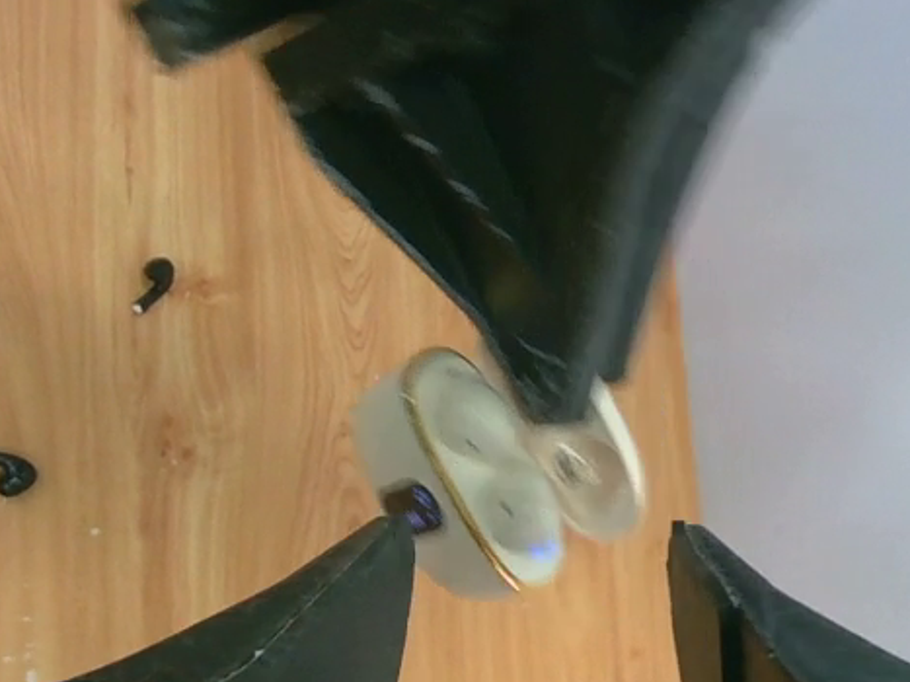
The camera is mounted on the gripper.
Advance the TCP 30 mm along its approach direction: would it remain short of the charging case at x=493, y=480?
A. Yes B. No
B. No
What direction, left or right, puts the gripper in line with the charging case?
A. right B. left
B. left
